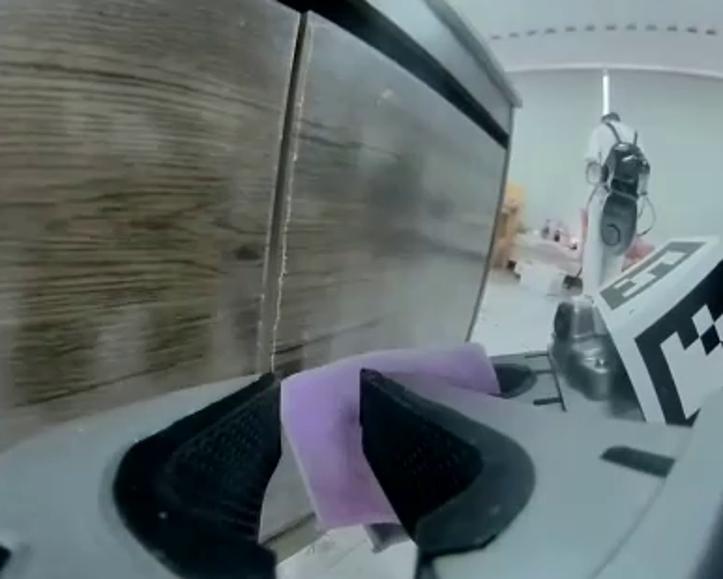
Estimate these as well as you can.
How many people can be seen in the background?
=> One person
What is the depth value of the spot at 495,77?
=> 27.8 cm
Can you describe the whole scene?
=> The view is from a gripper whose black fingers are around a purple, cloth-like item, close to a cabinet with wood-grain panels. On the right is a white object with black-and-white square markers. Farther back, someone wearing a dark pack stands in a bright room with pale walls.
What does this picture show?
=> A gripper with two black fingers holds a soft purple item next to a wood-grain cabinet, with a person standing in the background.
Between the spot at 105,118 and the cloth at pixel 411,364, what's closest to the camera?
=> the spot at 105,118
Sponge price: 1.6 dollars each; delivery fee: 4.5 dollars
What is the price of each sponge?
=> 1.6 dollars
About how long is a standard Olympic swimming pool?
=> 50 metres
